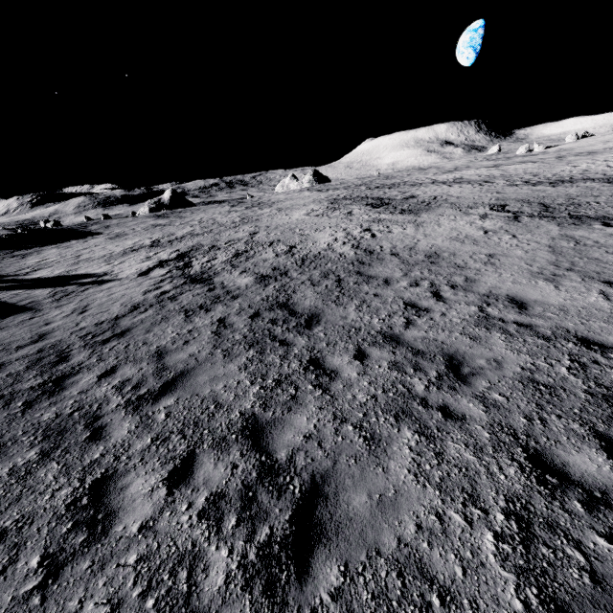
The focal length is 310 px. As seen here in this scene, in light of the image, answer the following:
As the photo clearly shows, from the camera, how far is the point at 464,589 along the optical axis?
109 inches

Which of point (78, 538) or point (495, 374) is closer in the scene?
point (78, 538)

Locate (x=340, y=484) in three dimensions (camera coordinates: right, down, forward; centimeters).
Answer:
(43, 224, 387)

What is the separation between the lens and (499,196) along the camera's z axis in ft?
87.9

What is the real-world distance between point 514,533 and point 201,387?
5285mm

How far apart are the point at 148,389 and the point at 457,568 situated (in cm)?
582

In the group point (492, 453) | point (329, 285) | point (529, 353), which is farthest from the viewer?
point (329, 285)

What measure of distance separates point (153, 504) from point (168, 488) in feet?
0.78

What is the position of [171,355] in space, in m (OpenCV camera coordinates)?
(-3.35, 1.23, 7.62)

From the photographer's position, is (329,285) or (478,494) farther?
(329,285)

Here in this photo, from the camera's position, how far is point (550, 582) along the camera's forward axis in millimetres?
2758

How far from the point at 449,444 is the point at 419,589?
1.93 meters

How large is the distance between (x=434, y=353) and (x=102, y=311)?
1164 centimetres

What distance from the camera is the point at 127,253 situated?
83.7ft

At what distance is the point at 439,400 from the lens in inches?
205

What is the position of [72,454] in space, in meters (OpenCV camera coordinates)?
(-3.62, 2.29, 4.74)

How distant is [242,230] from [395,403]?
26.3m

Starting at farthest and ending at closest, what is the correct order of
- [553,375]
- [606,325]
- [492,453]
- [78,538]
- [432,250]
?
[432,250], [606,325], [553,375], [492,453], [78,538]

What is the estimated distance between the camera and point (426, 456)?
4.16 meters

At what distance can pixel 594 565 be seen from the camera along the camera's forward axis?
2.85 meters

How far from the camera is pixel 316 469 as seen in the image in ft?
13.4

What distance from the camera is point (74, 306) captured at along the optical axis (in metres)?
12.6

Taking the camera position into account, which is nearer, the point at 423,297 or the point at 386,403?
the point at 386,403
